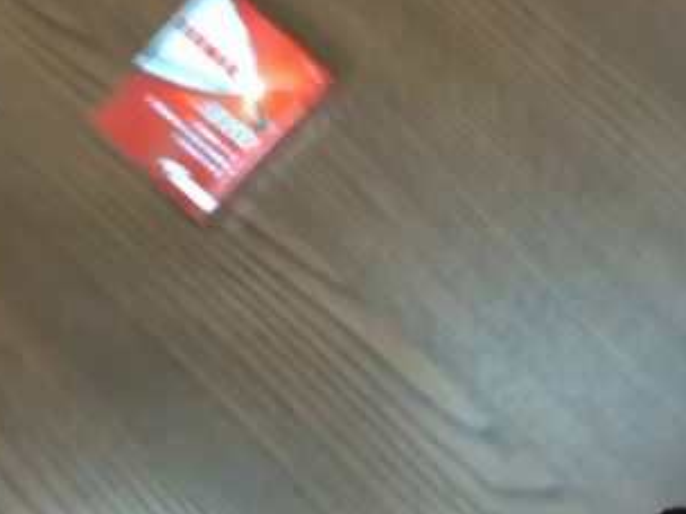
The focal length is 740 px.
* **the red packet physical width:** 0.084 metres.
